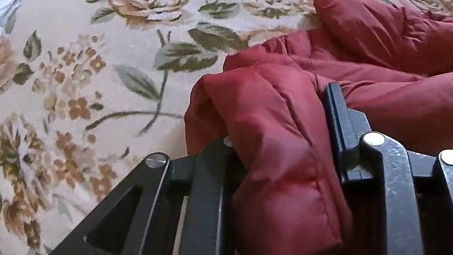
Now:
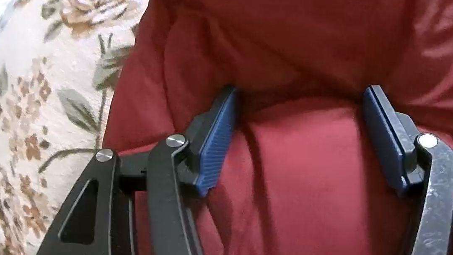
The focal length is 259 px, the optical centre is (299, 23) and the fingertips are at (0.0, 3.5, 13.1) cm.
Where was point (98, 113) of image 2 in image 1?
[160, 86]
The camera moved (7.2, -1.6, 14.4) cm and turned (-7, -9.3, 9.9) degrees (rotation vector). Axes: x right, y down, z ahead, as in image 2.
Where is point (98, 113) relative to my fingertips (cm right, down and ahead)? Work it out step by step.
In image 1: (160, 86)
Lens distortion: too large to triangulate
Depth by eye ≈ 17.3 cm
Right of the camera ≈ -18.3 cm
Down from the camera ≈ 8.2 cm
Offset = (right, down, depth) - fingertips = (-18.3, 8.2, 17.3) - (0.0, 3.5, 13.1) = (-18.3, 4.7, 4.2) cm
Would the fingertips close on that exact spot? no
